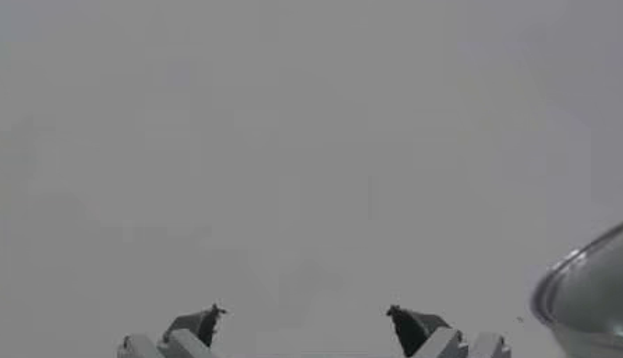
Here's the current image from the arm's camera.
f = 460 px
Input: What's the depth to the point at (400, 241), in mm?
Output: approximately 559 mm
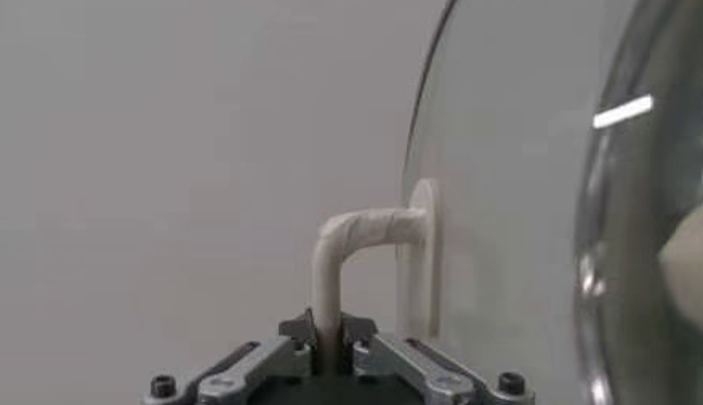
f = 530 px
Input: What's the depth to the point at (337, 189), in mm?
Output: approximately 555 mm
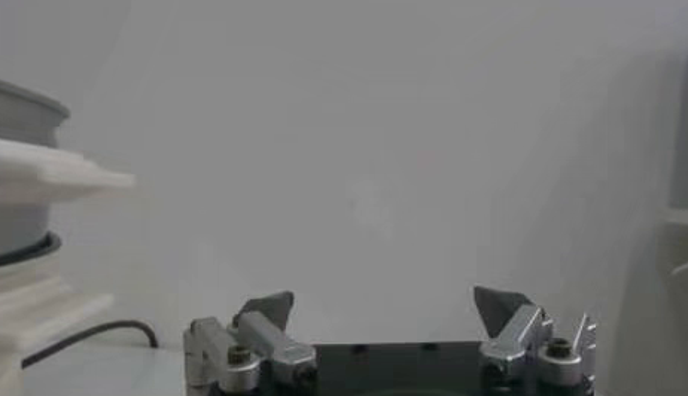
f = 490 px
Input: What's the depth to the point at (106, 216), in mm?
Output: approximately 548 mm
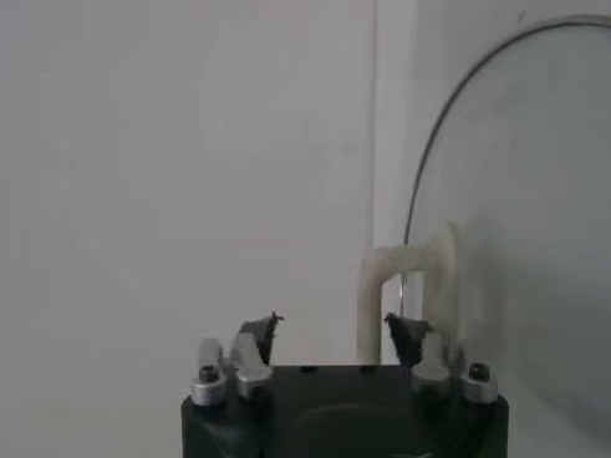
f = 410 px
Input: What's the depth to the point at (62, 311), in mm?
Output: approximately 462 mm
